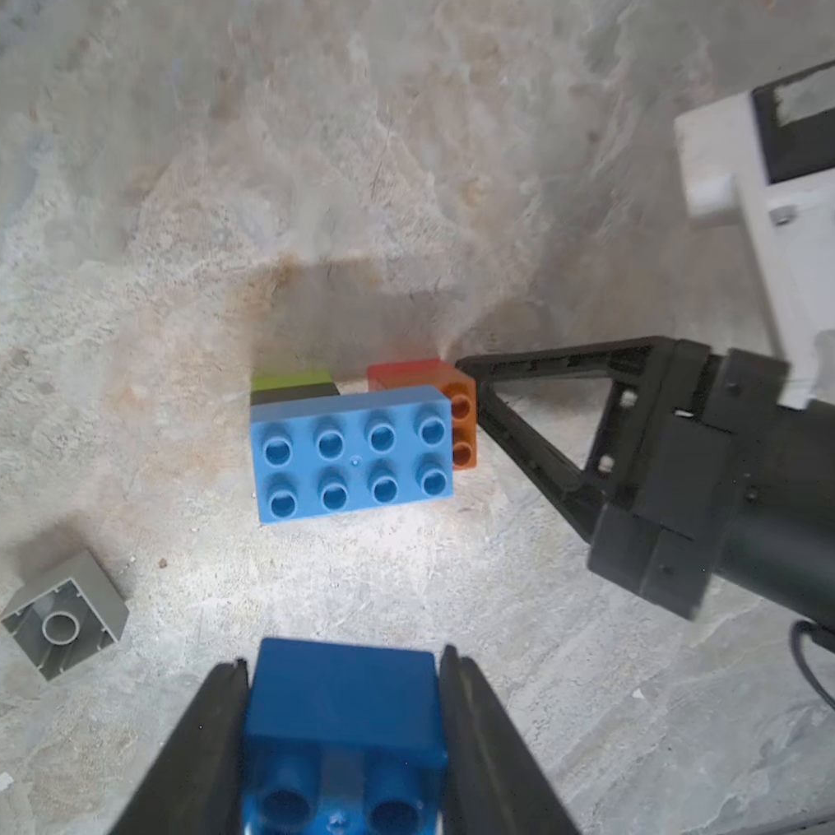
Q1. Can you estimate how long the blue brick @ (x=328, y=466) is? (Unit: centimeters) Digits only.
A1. 6.1

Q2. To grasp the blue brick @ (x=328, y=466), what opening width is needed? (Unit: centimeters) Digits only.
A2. 3.4

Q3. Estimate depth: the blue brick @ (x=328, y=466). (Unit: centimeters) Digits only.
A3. 17.2

